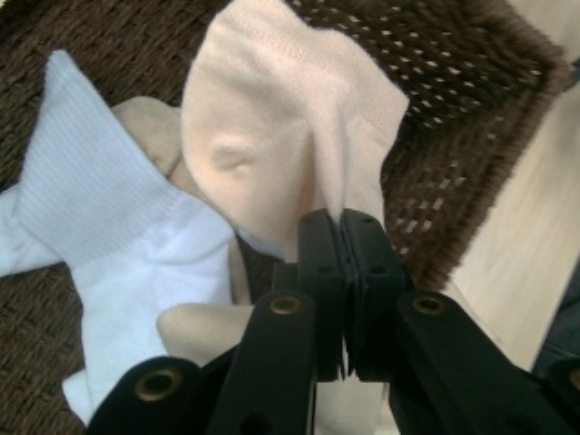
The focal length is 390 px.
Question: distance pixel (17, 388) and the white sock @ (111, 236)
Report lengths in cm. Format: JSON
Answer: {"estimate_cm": 9.4}

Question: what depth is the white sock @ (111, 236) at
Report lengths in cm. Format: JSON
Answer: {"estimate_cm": 21.0}

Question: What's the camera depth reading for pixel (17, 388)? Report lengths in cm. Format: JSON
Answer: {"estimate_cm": 20.8}

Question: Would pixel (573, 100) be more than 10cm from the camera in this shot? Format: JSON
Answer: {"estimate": true}

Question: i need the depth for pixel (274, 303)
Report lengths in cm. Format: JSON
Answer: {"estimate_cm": 7.3}

